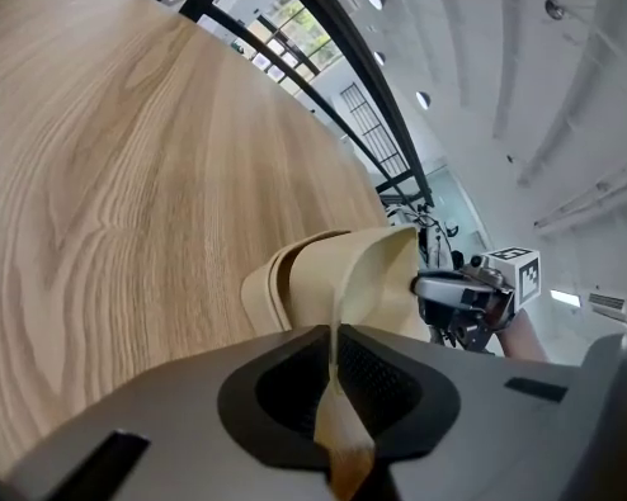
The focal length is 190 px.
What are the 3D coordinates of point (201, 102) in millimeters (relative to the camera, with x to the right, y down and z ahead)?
(-150, -186, 190)

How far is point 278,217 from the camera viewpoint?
240mm

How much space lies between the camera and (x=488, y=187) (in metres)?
3.78

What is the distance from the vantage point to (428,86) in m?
3.86

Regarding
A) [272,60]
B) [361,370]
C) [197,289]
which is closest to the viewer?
[361,370]

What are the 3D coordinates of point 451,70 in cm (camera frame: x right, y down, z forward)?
(335.4, -445.4, 285.1)

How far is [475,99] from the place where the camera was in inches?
116.02

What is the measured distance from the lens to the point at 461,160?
4172 millimetres

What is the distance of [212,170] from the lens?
18.2 cm

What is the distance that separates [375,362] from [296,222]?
215mm

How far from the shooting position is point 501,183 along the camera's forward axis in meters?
3.43

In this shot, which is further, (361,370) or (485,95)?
(485,95)

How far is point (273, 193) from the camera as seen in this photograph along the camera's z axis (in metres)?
0.25

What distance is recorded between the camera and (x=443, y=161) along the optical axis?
15.211 ft

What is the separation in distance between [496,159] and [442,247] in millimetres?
4933

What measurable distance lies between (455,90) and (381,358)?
6633mm

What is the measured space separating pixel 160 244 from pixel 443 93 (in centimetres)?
675.7

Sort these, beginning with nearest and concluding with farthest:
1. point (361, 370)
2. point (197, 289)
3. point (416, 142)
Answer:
point (361, 370)
point (197, 289)
point (416, 142)

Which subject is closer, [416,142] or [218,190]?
[218,190]

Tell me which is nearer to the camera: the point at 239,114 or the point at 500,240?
the point at 239,114

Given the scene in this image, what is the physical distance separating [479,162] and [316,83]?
18.055 ft

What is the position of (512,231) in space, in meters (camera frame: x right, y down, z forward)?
(5.137, -0.370, 3.511)

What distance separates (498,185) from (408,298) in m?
5.98
